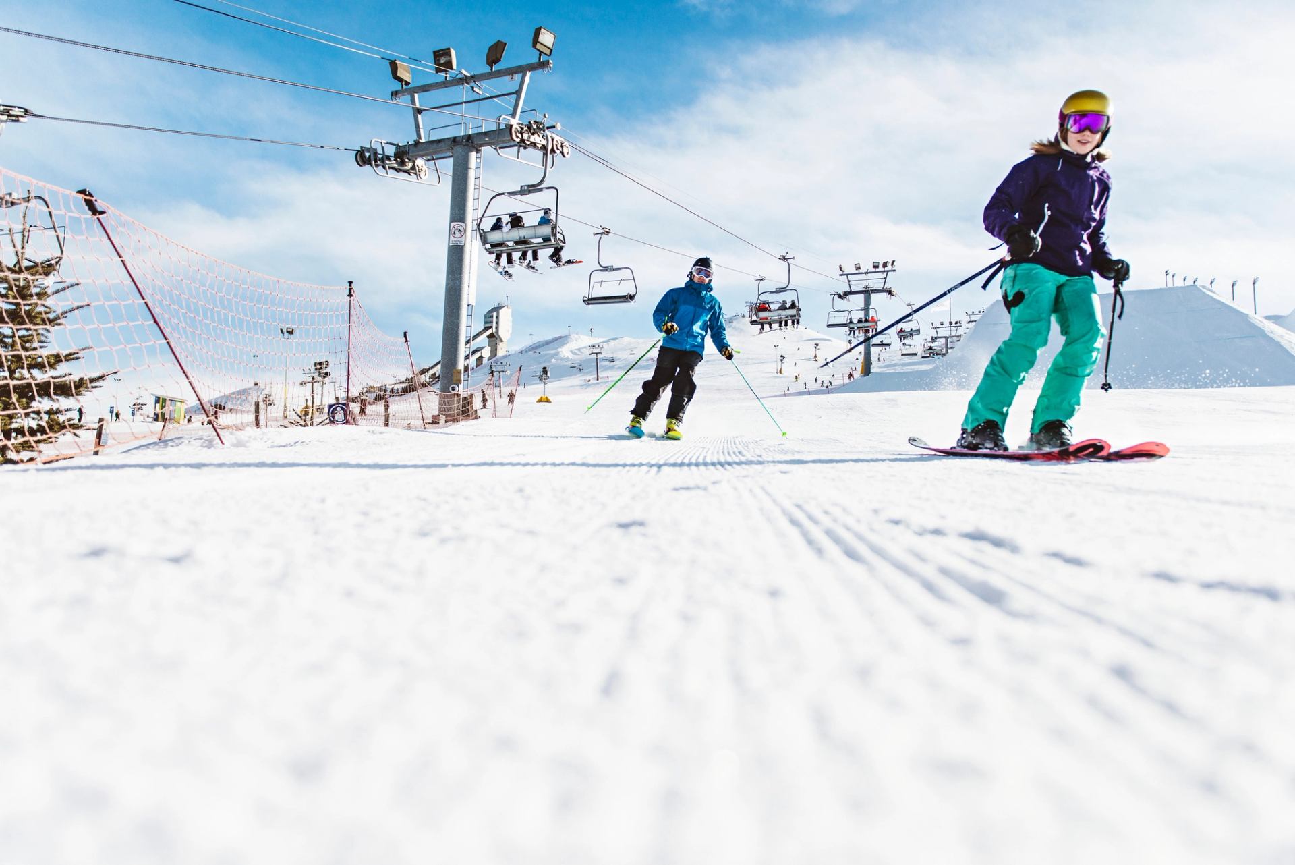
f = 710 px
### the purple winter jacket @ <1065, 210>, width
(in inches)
I'd put it at 25.3 in.

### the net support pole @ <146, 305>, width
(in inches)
I'd put it at 1.5 in.

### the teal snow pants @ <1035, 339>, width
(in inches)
I'd put it at 18.9 in.

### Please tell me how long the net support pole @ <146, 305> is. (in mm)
I'd guess 1916 mm.

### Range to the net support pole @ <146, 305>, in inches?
Roughly 185.9 in.

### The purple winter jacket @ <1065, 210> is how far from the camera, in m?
Estimated at 3.743 m.

